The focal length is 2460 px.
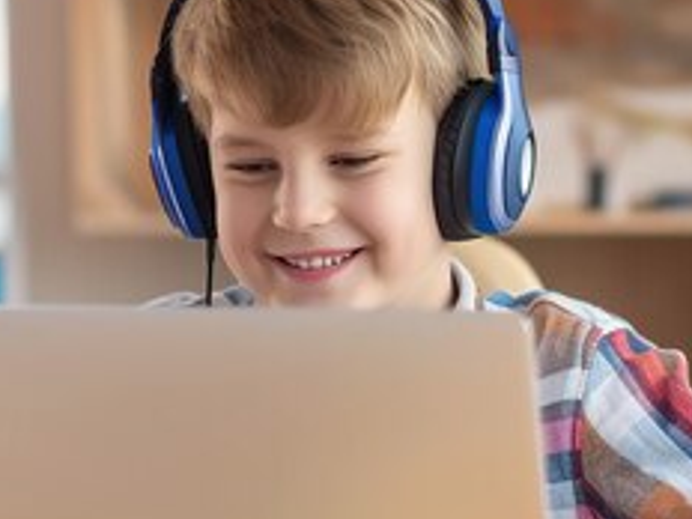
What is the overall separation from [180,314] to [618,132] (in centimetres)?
275

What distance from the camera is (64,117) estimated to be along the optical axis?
4012mm

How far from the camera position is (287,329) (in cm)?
103

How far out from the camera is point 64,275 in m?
4.07

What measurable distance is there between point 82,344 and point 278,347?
91 millimetres

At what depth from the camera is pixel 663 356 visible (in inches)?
60.1

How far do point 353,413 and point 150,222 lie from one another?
2703 mm

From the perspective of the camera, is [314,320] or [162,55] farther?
[162,55]

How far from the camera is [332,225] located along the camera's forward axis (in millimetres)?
1520

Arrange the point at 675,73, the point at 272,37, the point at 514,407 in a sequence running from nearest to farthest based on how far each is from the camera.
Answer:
the point at 514,407 → the point at 272,37 → the point at 675,73

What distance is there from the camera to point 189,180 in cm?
158

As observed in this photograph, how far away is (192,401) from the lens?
1048 millimetres

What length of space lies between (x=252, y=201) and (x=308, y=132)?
0.06 meters

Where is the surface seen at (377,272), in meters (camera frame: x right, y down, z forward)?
(0.02, 0.01, 1.54)

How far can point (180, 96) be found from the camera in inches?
61.4

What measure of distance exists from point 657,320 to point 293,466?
2888 mm

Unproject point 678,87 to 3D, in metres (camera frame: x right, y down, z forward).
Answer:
(0.51, -0.26, 3.78)

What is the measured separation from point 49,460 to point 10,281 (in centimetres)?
301

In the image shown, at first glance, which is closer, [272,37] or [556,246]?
[272,37]

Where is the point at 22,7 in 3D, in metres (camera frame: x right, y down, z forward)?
(-0.52, -0.41, 4.03)

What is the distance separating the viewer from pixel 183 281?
4.10m

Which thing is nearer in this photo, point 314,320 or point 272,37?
point 314,320

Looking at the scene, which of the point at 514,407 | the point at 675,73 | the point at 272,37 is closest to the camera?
the point at 514,407
